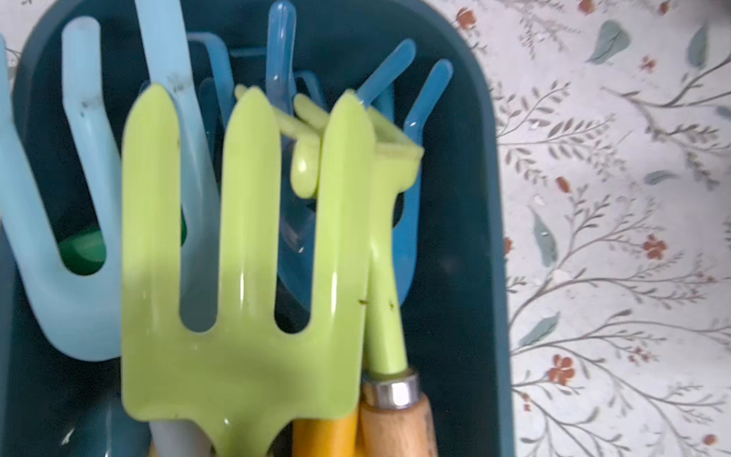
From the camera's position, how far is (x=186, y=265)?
0.107 metres

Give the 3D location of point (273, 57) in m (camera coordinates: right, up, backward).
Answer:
(-0.033, 0.056, -0.136)

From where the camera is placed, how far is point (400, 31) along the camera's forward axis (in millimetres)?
160

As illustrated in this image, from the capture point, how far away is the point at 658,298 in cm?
24.8

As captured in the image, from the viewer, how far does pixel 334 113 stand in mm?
116

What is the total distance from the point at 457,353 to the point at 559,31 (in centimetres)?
19.2

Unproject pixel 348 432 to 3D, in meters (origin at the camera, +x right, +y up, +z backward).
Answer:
(-0.005, -0.059, -0.115)

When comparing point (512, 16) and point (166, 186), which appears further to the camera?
point (512, 16)

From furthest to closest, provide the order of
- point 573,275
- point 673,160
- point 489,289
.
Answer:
point 673,160
point 573,275
point 489,289

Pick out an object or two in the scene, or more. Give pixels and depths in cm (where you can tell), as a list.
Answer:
- storage box (462, 280): 15.9 cm
- rake (241, 292)

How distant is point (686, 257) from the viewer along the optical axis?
0.258m

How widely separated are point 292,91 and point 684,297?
0.238 m

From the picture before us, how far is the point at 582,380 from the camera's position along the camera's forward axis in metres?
0.224

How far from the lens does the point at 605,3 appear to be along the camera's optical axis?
0.898ft

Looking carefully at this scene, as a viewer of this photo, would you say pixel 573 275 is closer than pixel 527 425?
No

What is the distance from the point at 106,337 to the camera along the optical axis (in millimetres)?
99

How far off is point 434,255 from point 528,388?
0.092 m

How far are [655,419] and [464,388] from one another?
142 millimetres
